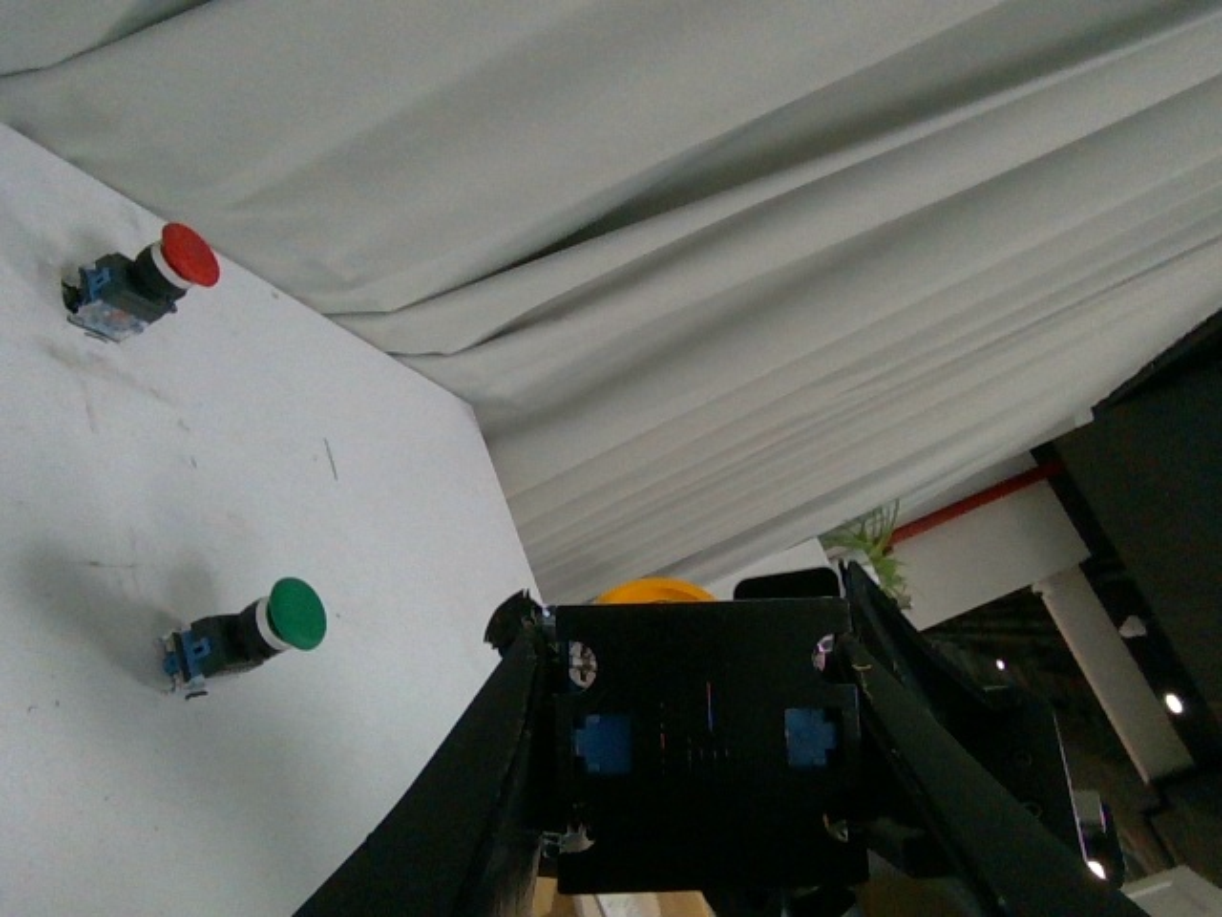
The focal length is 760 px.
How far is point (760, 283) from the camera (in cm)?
92.5
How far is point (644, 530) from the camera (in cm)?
153.5
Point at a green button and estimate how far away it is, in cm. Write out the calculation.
Position in the image: (294, 606)
Opposite edges: (296, 579), (296, 646)
Span in the image = 646 - 579 = 67 px
True span ≈ 3.4 cm
Distance = focal length · true span / span in the image = 760 · 3.4 / 67 = 38.6 cm
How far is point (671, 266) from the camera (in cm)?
80.3
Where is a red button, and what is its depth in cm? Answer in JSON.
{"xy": [184, 249], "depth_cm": 41.9}
